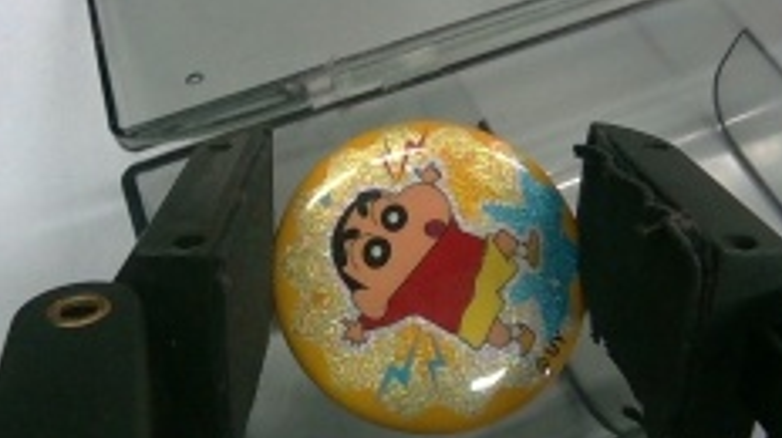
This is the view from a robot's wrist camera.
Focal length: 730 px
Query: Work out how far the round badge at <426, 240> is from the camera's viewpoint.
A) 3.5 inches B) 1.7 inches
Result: A
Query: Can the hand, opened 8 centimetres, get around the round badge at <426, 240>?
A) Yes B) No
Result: A
